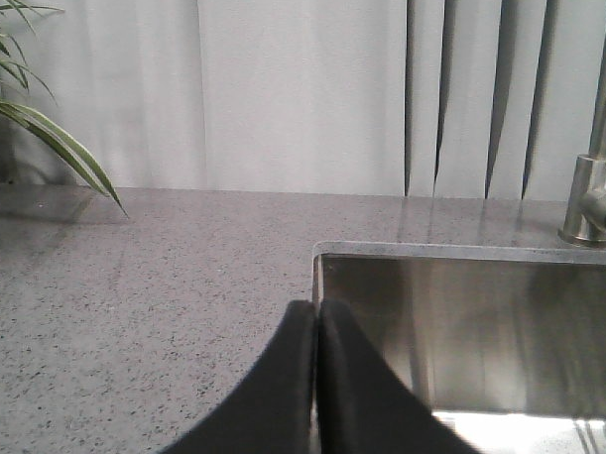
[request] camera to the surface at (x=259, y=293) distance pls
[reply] Around 0.414 m.
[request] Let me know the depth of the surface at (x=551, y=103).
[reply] Around 0.631 m.
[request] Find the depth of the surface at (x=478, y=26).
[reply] Around 0.601 m.
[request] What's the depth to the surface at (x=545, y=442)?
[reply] Around 0.517 m.
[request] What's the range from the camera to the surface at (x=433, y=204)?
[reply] Around 0.652 m.
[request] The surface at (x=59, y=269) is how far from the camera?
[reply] Around 0.449 m.
